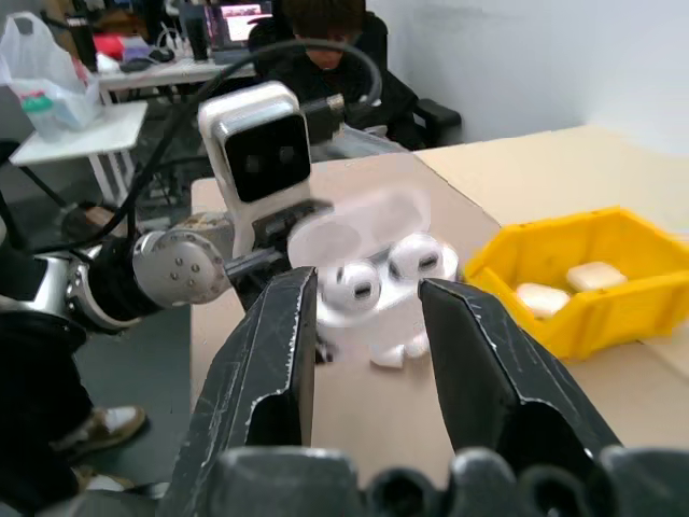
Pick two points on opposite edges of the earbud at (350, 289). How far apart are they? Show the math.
Physical size ≈ 1.8 cm
Endpoints: (345, 265), (356, 311)
Apparent size = √((356 − 345)² + (311 − 265)²) = 47 px
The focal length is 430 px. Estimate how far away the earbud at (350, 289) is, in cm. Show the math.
Distance = focal length × physical size ÷ apparent size = 430 × 1.8 ÷ 47 = 16.5 cm
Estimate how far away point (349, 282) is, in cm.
15.0
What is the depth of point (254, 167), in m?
0.19
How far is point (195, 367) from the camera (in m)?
0.36
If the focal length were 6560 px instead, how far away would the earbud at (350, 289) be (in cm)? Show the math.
Distance = focal length × physical size ÷ apparent size = 6560 × 1.8 ÷ 47 = 251.2 cm
